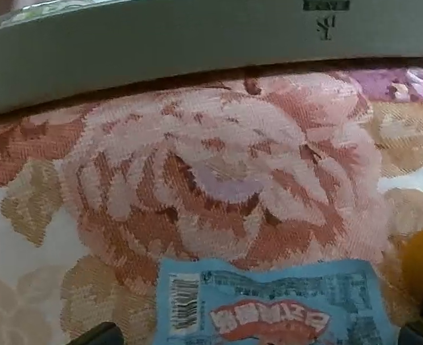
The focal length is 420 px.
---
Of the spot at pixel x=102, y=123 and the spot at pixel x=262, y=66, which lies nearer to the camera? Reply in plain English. Pretty sure it's the spot at pixel x=102, y=123.
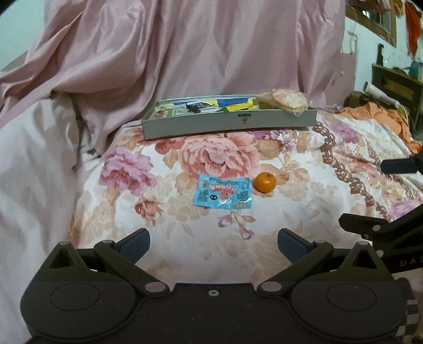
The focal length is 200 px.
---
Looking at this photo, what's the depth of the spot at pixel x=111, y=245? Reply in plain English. Roughly 0.091 meters from the viewpoint.
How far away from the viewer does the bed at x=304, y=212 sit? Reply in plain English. The camera is 0.291 meters from the bed at x=304, y=212.
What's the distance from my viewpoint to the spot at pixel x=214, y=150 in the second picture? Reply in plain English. That's 0.345 meters.
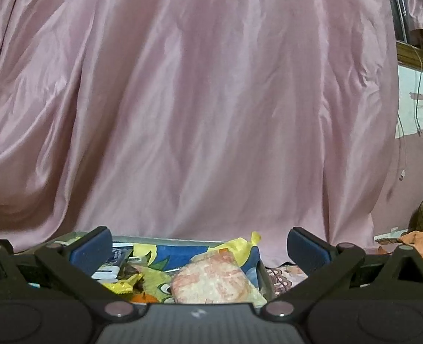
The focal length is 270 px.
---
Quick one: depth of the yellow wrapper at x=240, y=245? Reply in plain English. The camera is 0.474 meters from the yellow wrapper at x=240, y=245.
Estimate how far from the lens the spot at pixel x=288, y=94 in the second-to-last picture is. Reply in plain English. The depth is 0.331 meters.
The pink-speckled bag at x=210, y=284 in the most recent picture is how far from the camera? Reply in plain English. It's roughly 0.237 meters from the lens.
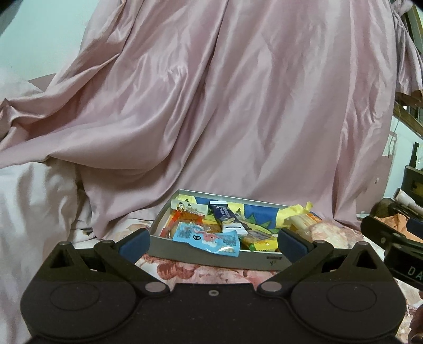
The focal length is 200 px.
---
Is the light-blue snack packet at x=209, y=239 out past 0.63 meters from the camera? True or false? False
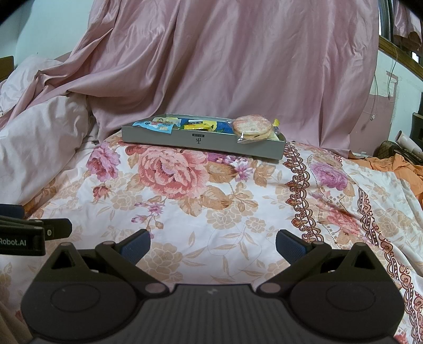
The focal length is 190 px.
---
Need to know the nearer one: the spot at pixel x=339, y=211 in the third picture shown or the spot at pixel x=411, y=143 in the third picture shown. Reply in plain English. It's the spot at pixel x=339, y=211 in the third picture shown.
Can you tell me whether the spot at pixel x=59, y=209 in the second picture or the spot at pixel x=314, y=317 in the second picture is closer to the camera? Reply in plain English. the spot at pixel x=314, y=317 in the second picture
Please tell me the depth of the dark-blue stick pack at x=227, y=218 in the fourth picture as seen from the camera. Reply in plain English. The dark-blue stick pack at x=227, y=218 in the fourth picture sits about 0.397 meters away.
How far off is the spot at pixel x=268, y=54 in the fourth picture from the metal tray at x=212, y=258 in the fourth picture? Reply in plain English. Looks like 0.559 meters.
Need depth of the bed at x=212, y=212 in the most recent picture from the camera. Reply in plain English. The camera is 0.332 meters from the bed at x=212, y=212 in the most recent picture.
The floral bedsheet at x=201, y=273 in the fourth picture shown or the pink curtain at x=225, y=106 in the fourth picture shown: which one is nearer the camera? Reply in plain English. The floral bedsheet is nearer.
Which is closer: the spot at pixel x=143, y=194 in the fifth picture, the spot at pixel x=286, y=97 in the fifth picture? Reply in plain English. Closer: the spot at pixel x=143, y=194 in the fifth picture
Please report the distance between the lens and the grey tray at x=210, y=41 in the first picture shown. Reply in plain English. Looks like 0.174 meters.
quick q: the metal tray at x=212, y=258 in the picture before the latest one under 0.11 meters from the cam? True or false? False
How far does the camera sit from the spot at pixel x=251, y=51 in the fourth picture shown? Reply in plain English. 0.482 meters, roughly.
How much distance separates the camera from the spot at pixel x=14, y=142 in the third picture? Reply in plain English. 0.355 meters or so.
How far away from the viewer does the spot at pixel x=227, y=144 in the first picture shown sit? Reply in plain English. It's roughly 0.179 meters from the lens.
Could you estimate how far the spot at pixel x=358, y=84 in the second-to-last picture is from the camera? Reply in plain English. It's about 0.534 meters away.
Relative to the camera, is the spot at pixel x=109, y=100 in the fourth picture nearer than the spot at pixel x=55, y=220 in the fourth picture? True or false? False
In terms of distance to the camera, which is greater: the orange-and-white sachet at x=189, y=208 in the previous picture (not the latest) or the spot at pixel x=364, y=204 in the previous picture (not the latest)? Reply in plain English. It's the spot at pixel x=364, y=204 in the previous picture (not the latest).
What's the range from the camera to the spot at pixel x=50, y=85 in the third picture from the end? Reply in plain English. The depth is 0.451 meters.
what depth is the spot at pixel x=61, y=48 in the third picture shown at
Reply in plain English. Somewhere near 0.466 meters.
